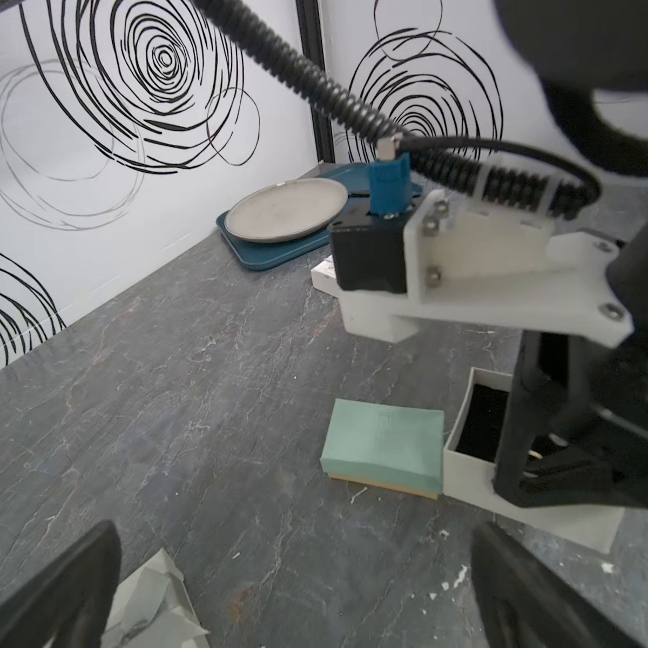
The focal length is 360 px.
the mint-green rectangular cardboard lid side relative to gripper (left/right) = Right.
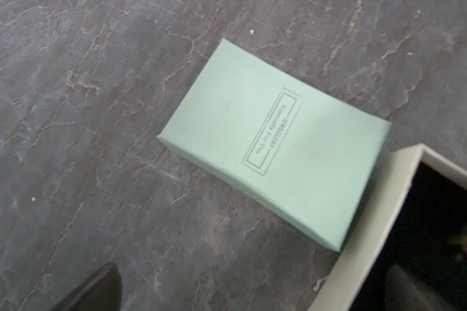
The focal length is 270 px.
the mint-green rectangular cardboard lid side relative to gripper (left/right) = Right.
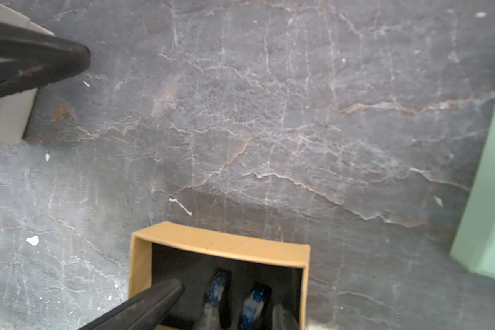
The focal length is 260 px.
the tan box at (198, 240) side relative to gripper (left/right) = Left.
